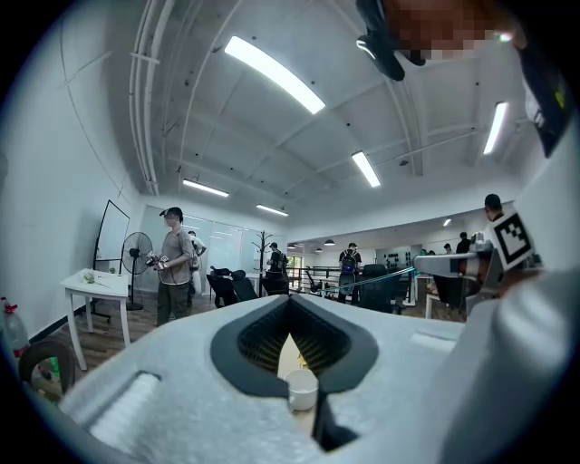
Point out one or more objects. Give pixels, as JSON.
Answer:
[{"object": "cup", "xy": [302, 389]}]

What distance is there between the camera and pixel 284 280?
2.127m

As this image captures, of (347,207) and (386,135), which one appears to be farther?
(347,207)

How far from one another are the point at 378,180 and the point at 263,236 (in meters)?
2.597

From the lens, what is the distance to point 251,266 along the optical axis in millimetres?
4889

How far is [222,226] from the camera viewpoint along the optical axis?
439.6 centimetres

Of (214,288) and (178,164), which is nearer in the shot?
(214,288)

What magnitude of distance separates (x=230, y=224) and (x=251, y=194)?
135.1 centimetres

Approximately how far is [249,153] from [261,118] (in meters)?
1.065

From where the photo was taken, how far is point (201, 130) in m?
2.296

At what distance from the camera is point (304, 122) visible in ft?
7.291

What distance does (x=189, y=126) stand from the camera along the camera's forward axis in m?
2.108

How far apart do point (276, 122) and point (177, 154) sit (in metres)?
2.770

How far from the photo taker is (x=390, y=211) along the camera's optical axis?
11.771ft

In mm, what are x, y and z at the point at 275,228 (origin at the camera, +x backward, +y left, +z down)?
(-5904, 701, -58)

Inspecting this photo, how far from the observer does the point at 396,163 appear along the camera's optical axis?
9.624 ft

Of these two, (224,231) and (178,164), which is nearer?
(178,164)

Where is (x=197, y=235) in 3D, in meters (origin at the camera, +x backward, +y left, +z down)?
(-3.797, 2.938, 0.158)
